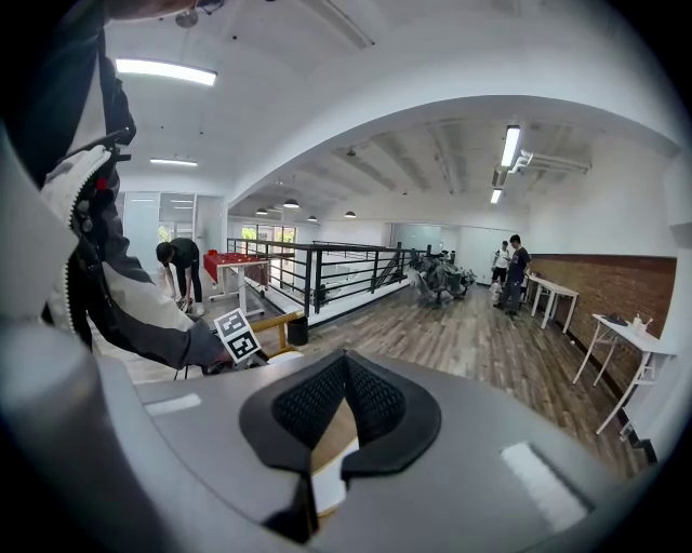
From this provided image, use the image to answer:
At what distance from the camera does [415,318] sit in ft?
7.879

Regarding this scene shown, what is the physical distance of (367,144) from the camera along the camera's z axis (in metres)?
3.124

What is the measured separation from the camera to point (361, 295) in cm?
303.3

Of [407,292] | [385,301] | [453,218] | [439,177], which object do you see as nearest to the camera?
[385,301]

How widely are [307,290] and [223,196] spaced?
480.9cm

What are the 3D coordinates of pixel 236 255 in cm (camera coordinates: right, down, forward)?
(-158.0, -21.3, 209.7)

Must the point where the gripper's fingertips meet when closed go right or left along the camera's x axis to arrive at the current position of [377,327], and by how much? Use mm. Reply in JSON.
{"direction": "right", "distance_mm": 432}

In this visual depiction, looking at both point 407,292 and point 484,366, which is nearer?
point 484,366

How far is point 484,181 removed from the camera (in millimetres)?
3586

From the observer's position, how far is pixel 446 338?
5.893ft

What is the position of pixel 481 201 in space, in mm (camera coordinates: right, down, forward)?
(4563, -2313, 4303)

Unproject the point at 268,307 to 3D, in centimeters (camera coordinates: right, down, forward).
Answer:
(-118.1, 57.0, 233.6)

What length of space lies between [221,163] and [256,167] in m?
2.444

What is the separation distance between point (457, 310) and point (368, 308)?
1.777 m

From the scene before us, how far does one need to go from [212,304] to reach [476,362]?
358.7cm

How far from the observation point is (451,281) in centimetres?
321.9

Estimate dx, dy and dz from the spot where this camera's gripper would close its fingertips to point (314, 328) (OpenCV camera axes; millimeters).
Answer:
(-382, 671, 1816)

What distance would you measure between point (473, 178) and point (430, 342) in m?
4.872

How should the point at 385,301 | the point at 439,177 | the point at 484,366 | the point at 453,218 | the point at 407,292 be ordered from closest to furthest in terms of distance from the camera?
the point at 484,366
the point at 385,301
the point at 407,292
the point at 439,177
the point at 453,218

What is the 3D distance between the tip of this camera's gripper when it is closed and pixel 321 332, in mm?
1909

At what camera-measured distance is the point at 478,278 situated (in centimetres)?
470.6

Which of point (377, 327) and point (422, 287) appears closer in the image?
point (377, 327)

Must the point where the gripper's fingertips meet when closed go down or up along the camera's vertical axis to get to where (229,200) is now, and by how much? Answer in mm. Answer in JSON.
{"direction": "up", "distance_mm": 2225}

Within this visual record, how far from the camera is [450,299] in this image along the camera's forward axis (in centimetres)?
267.5

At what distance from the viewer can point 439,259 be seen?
4.347 metres

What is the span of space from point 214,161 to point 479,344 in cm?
728.1

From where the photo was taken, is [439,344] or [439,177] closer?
[439,344]
